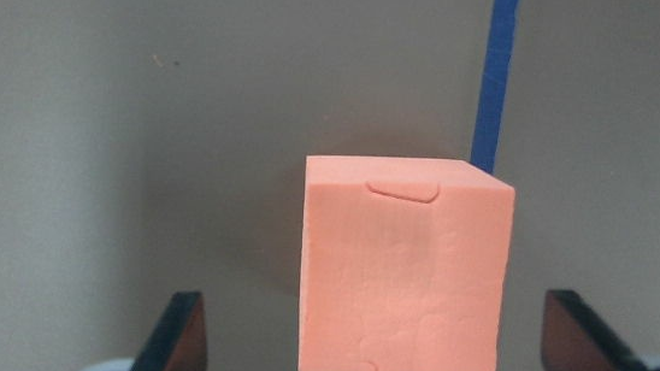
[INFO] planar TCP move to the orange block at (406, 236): Right 0.4 inches and up 0.7 inches.
